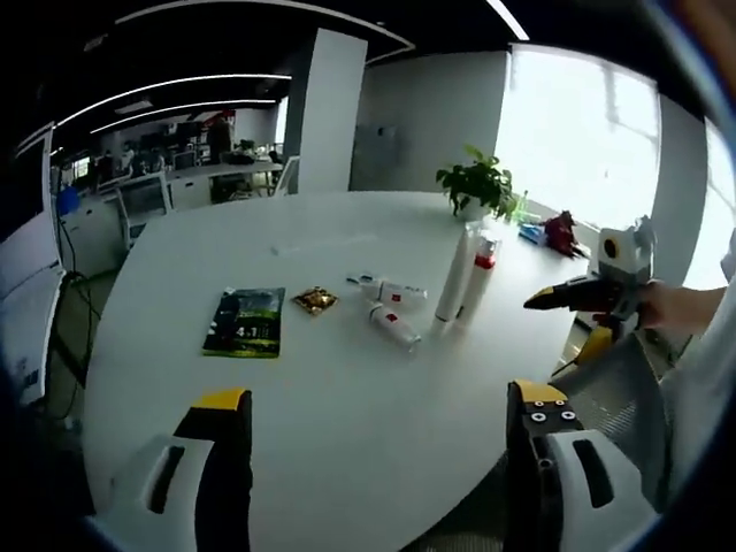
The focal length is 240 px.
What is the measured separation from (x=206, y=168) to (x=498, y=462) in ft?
10.604

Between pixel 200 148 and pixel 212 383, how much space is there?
15.972 feet

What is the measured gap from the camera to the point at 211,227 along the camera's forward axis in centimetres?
64.7

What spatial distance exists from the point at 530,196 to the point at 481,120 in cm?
99.2

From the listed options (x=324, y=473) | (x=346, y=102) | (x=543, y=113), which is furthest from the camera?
(x=346, y=102)

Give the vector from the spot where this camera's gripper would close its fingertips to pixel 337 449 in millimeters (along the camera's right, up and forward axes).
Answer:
(-34, -126, 77)

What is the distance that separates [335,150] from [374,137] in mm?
836

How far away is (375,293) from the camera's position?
435 mm

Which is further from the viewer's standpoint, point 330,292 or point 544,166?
point 544,166

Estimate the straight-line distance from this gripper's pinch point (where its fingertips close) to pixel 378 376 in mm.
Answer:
187

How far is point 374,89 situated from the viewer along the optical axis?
3.011 metres

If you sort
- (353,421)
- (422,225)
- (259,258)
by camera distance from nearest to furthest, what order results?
1. (353,421)
2. (259,258)
3. (422,225)

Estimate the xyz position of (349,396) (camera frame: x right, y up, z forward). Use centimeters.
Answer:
(-2.8, -14.2, 26.2)

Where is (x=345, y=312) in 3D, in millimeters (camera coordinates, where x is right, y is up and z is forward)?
(-45, -60, 399)

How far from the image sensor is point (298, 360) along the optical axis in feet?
0.974

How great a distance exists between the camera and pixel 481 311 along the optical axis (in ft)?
1.476

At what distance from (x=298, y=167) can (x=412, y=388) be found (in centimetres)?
285.0

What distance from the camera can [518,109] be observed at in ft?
5.777

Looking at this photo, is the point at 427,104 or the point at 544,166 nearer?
the point at 544,166

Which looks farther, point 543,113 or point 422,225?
point 543,113

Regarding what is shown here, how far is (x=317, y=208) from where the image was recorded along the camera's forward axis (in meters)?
0.905

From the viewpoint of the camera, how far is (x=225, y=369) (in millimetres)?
257

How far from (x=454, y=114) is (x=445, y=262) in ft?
8.536

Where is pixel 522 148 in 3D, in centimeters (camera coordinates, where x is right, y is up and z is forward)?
(153.4, 130.0, 189.9)

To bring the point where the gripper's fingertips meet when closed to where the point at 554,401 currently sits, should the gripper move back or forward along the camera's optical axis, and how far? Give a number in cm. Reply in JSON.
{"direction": "back", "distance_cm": 5.7}

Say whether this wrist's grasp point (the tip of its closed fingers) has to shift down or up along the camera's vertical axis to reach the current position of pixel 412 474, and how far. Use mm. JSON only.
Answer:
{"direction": "down", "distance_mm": 149}

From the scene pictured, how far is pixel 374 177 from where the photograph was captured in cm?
348.9
